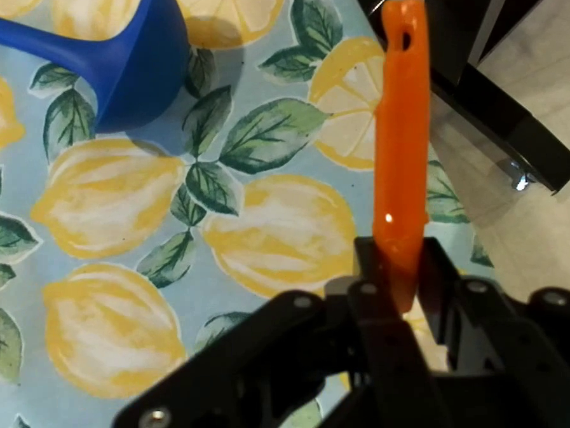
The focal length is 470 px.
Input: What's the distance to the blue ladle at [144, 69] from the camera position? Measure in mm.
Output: 220 mm
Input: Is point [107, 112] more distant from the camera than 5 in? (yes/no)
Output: Yes
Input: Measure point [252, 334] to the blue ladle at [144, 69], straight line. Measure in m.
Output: 0.158 m
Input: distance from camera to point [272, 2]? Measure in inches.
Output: 10.7 in
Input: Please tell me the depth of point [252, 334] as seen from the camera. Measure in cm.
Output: 10.8 cm
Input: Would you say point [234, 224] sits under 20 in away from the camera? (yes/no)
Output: Yes
